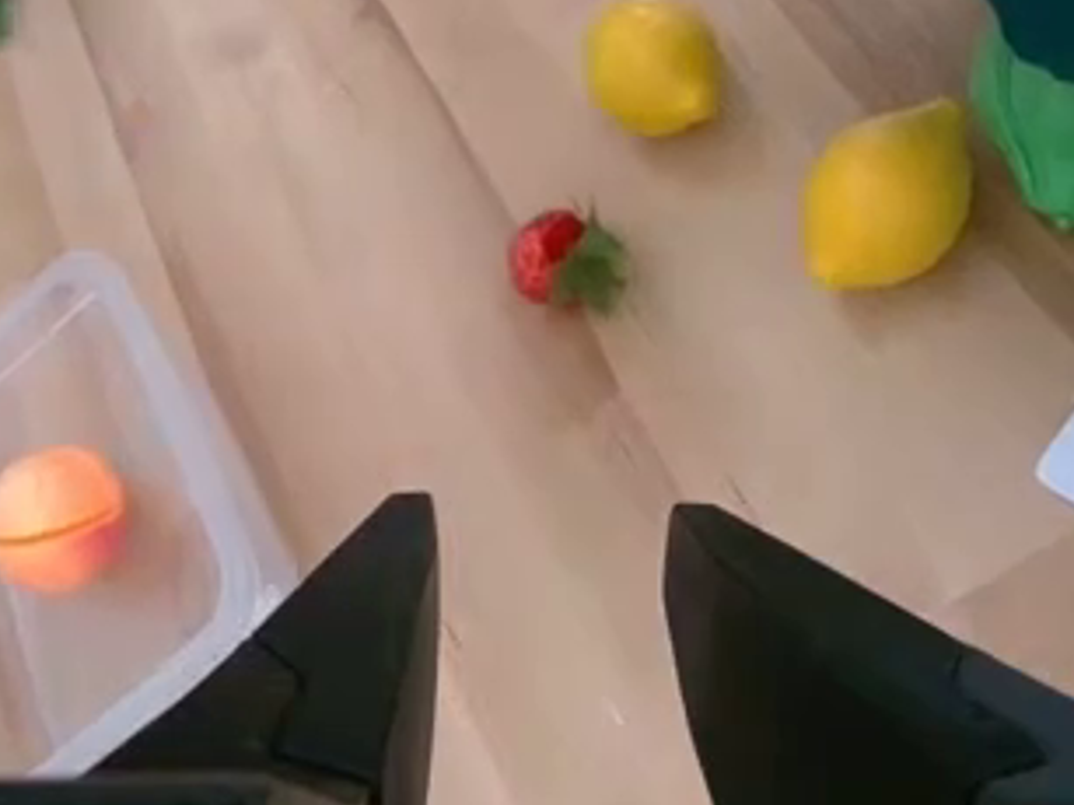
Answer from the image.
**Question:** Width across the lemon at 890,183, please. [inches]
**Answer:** around 1.7 inches

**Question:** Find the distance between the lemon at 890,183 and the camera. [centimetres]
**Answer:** around 30.2 centimetres

